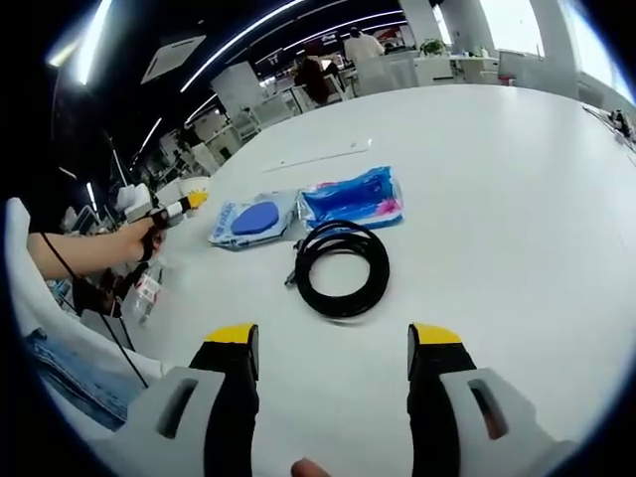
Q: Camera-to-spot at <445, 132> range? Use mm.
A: Roughly 343 mm
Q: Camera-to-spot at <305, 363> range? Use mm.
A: Roughly 167 mm
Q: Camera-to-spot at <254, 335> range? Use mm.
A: Roughly 90 mm
